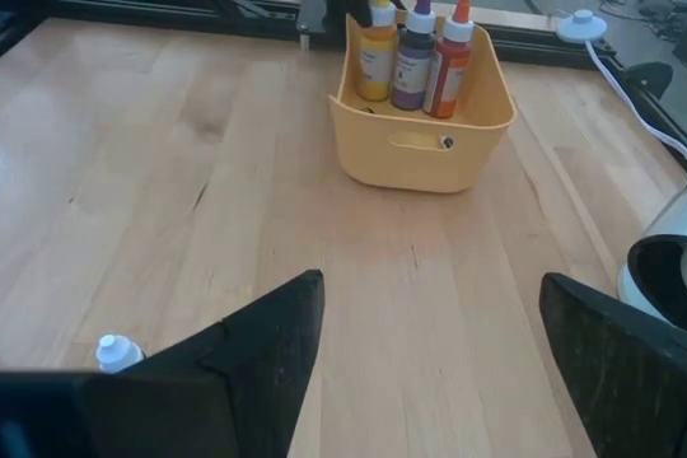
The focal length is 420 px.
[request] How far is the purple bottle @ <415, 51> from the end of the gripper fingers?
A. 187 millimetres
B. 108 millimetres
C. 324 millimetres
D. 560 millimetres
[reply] C
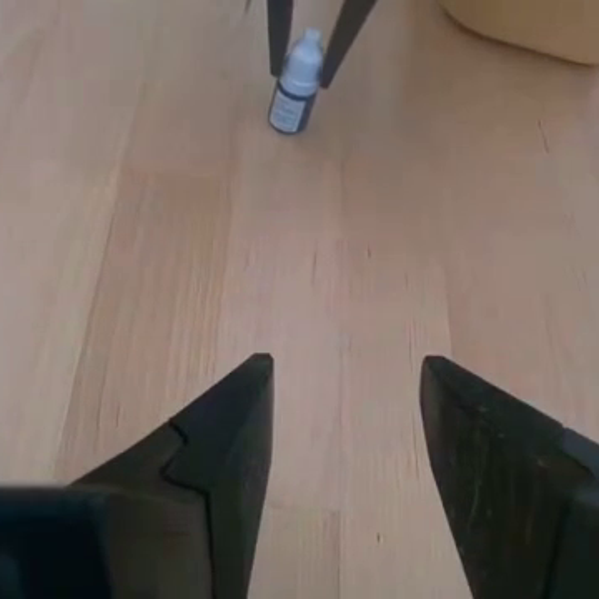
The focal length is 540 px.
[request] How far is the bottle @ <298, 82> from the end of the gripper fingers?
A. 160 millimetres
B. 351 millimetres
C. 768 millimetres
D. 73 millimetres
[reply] A
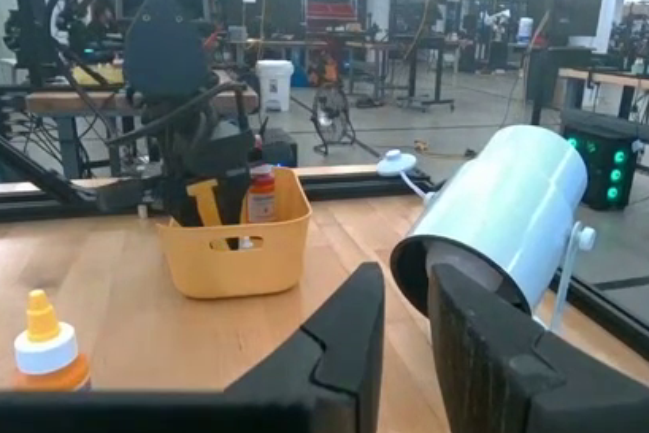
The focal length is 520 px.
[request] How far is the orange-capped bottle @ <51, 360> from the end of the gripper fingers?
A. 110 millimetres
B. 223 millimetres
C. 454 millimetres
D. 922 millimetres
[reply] B
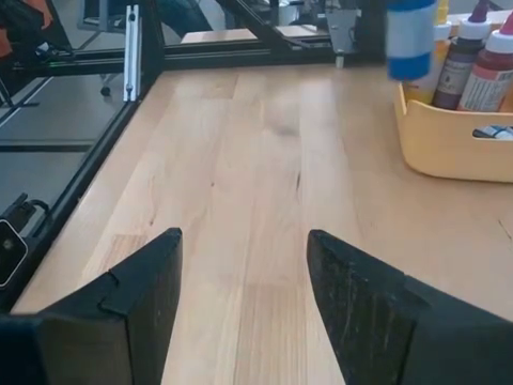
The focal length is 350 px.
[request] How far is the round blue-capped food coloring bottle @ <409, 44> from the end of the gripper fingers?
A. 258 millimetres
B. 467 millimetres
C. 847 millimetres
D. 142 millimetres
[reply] A
